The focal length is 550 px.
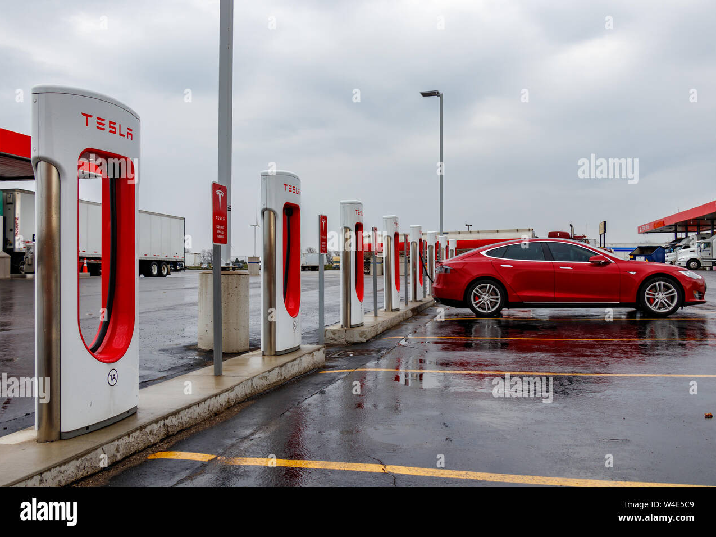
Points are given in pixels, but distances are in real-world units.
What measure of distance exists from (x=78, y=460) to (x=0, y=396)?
9.00ft

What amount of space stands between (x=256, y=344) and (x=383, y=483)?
539 cm

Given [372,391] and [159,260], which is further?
[159,260]

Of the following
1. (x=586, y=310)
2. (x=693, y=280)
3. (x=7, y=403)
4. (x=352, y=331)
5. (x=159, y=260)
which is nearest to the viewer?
(x=7, y=403)

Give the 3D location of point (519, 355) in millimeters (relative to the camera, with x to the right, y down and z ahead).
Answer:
(2155, 1161, 7363)

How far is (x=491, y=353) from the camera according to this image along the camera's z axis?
7.55 m

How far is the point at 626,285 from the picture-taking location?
10.7 m

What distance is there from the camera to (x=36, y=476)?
9.85ft

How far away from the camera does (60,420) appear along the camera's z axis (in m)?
3.51

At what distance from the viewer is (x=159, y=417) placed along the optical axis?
4.06 meters

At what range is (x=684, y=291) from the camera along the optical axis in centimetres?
1080

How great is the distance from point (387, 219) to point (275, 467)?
8.87 m

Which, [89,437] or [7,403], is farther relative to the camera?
[7,403]

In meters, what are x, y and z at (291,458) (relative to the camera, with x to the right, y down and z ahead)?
(-0.44, 1.26, 3.63)

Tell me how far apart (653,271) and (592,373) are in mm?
5653

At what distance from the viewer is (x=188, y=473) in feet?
11.2

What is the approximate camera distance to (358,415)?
4656mm

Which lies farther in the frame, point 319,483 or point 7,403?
point 7,403

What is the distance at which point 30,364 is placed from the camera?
6716mm

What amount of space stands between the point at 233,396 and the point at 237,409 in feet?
0.49

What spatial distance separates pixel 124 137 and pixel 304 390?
9.75 ft

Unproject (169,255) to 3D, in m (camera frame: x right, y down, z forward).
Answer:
(-12.64, -0.88, 36.82)
